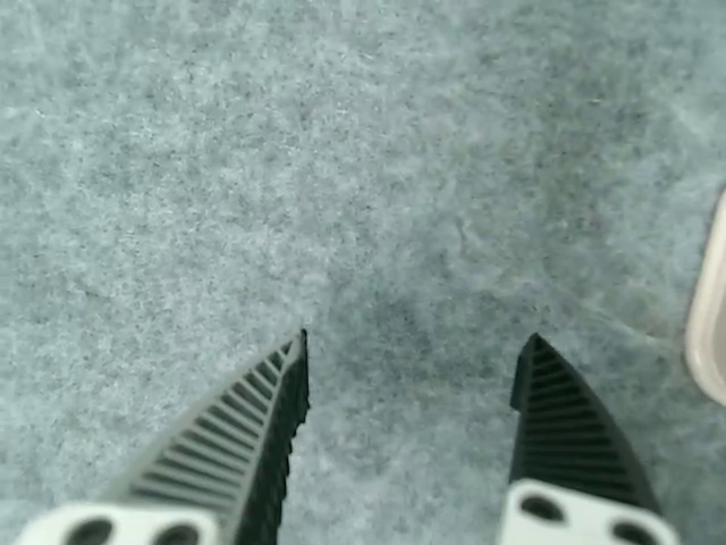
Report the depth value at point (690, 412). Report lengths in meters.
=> 0.14 m
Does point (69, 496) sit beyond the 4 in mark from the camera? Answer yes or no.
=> yes
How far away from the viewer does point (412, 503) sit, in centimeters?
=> 15 cm
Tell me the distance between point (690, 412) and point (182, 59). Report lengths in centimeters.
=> 18 cm
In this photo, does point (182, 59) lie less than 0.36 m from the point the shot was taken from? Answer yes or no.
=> yes
